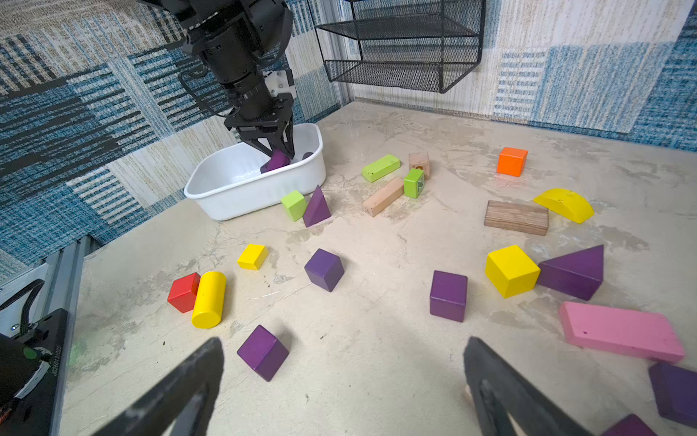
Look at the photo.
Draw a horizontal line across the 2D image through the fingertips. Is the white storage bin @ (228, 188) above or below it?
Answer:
In the 2D image, the white storage bin @ (228, 188) is above the fingertips.
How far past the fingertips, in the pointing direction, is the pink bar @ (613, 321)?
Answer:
7.4 centimeters from the fingertips.
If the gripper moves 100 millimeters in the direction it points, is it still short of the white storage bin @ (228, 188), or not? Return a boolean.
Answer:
true
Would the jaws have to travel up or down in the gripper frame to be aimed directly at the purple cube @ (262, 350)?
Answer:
For pointing at the purple cube @ (262, 350), the required vertical shift in gripper coordinates is down.
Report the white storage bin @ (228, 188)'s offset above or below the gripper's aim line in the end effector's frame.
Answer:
The up/down offset of the white storage bin @ (228, 188) from the tool axis, in the tool frame, is 4.7 centimeters down.
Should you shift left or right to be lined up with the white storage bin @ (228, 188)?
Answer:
Left!
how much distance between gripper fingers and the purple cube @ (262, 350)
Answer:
The fingertips are 16.0 centimeters from the purple cube @ (262, 350).
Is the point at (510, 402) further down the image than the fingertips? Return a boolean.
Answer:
True.
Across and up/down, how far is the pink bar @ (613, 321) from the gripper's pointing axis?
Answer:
The alignment correction needed for the pink bar @ (613, 321) in the gripper's own frame is 20.7 centimeters to the right and 6.4 centimeters down.
